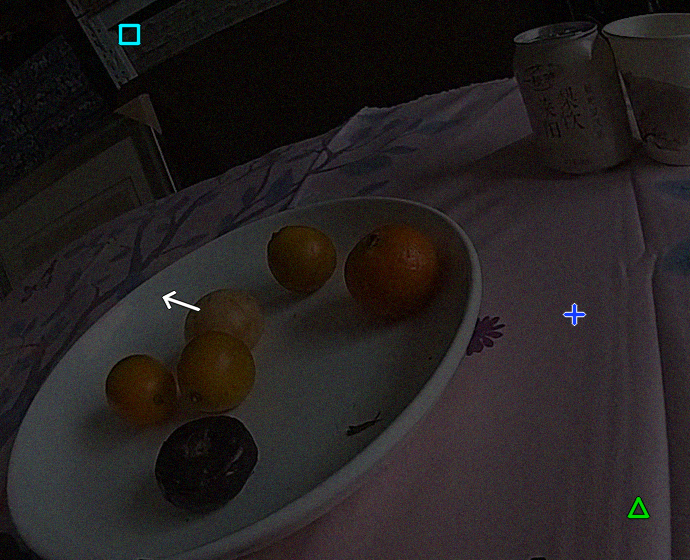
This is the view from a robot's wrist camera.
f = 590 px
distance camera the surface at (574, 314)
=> Depth: 24.1 cm.
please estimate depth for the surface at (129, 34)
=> 118.3 cm, roughly.
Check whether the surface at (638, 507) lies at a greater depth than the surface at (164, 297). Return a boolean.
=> False
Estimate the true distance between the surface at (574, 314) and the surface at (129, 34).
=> ~124.9 cm
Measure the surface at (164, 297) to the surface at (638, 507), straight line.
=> Approximately 30.8 cm.
